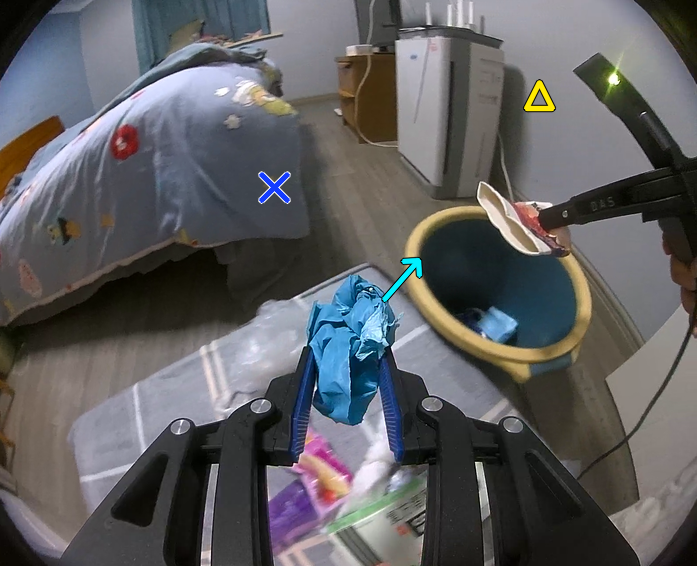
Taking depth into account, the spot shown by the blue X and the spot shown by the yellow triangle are 79.5 centimetres apart.
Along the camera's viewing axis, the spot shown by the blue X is 45.1 centimetres out.
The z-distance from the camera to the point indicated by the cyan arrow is 30.7 centimetres.
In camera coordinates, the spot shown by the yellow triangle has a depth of 50.4 centimetres.
